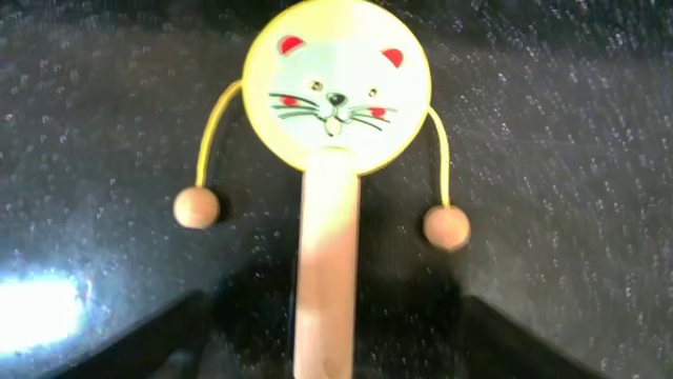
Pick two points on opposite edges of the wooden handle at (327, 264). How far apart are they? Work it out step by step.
True span: about 1.5 cm
Endpoints: (299, 263), (356, 265)
Apparent span = sqrt((356 - 299)^2 + (265 - 263)^2) = 57 px
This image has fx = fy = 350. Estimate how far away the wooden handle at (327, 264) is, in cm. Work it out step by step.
Distance = focal length * true span / apparent span = 350 * 1.5 / 57 = 9.2 cm
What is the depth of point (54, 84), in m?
0.10
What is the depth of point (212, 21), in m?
0.10
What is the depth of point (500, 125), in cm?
10.0
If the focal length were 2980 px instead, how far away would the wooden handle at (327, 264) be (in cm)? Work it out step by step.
Distance = focal length * true span / apparent span = 2980 * 1.5 / 57 = 78.4 cm
